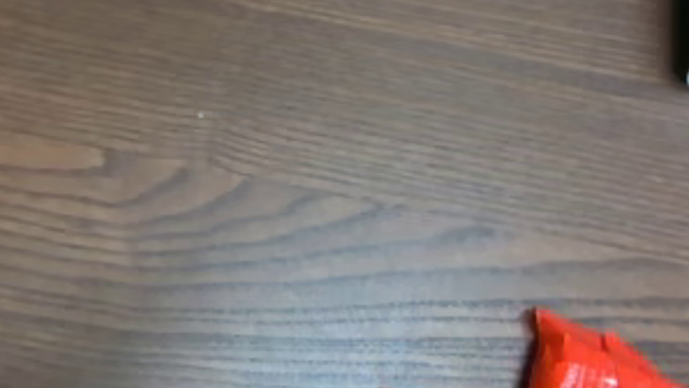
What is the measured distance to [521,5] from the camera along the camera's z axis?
41.4 centimetres

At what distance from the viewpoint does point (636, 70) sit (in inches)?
16.38

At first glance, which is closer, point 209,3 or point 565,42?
point 209,3

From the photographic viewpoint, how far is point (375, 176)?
14.50 inches

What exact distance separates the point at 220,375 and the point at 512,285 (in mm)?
143

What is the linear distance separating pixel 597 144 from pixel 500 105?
51mm

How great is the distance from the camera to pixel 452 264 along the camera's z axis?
0.363 meters

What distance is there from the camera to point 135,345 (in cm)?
32.0

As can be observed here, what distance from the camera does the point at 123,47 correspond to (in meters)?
0.361

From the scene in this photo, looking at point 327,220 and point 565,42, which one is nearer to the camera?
point 327,220

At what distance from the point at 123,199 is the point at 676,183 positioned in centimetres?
27.0

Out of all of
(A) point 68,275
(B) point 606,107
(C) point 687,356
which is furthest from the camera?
(B) point 606,107

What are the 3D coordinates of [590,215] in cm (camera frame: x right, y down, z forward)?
(11.6, 1.2, 38.6)

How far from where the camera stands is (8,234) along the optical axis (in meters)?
0.322

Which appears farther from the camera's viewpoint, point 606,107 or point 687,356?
point 606,107

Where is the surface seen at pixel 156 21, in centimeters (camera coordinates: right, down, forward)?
(-9.3, -8.5, 36.9)

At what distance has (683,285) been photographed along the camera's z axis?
0.385 meters

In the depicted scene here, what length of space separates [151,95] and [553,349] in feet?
0.710

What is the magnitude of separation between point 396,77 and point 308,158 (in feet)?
0.204

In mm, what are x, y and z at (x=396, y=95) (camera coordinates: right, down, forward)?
(23, -47, 383)

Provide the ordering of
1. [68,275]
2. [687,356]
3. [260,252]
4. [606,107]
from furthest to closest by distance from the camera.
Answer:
[606,107]
[687,356]
[260,252]
[68,275]

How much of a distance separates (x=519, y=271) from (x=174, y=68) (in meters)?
0.191

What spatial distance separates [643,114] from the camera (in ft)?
1.343
